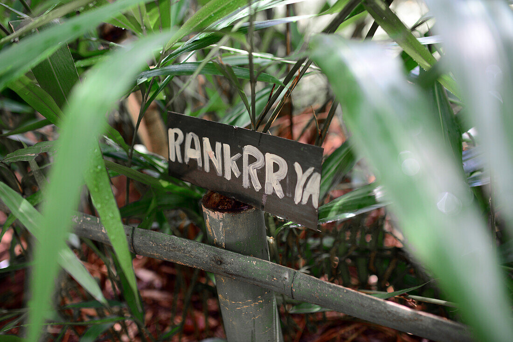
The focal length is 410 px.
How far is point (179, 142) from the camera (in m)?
0.798
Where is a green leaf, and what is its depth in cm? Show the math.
Location: (112, 221)
Edge pixels: (93, 151), (141, 315)
Span in the image = √((141 − 93)² + (315 − 151)²) = 171 px
Physical span ≈ 22.9 cm
Distance = focal length × physical span / span in the image = 410 × 22.9 / 171 = 54.9 cm
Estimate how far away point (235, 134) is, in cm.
69.6
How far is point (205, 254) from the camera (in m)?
0.747
